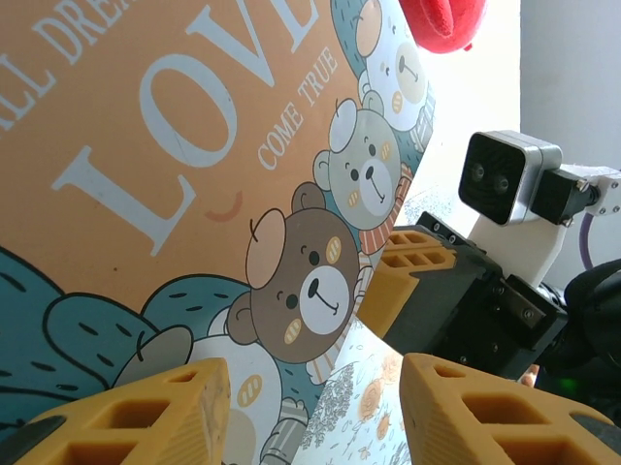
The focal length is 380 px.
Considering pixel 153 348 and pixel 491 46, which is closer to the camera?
pixel 153 348

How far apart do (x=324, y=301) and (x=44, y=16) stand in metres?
0.10

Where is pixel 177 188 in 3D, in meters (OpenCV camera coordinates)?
(-0.029, -0.010, 0.085)

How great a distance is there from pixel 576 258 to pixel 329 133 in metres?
0.69

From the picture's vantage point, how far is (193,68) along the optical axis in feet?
0.28

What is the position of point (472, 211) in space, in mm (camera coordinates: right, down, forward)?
(186, -24, 427)

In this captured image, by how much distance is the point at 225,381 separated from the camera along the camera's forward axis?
0.09 m

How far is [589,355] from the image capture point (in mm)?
227

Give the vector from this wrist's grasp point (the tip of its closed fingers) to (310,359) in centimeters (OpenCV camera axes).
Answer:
(-0.1, 0.7, 3.2)

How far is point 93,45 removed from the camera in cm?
7.1

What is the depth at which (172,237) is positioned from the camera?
85 millimetres

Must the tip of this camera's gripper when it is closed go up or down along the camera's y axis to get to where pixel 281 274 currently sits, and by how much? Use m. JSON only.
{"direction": "up", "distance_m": 0.023}

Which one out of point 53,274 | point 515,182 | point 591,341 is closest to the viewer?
point 53,274

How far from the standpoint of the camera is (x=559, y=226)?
187mm

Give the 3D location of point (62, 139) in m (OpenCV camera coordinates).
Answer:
(-0.044, -0.017, 0.068)

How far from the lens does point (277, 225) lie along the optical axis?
10.9 centimetres

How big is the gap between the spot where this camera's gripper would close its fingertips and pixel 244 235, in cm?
3.9

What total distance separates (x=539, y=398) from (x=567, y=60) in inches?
27.66

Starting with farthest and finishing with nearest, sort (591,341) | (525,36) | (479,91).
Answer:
(525,36) > (479,91) > (591,341)

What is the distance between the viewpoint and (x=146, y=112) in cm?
7.9

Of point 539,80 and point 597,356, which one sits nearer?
point 597,356

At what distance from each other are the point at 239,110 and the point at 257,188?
2.0 centimetres

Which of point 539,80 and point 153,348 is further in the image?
point 539,80

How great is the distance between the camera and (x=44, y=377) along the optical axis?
69mm

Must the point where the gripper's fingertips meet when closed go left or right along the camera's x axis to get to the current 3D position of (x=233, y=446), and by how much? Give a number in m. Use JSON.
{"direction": "left", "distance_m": 0.022}

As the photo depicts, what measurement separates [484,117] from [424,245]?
12.05 inches
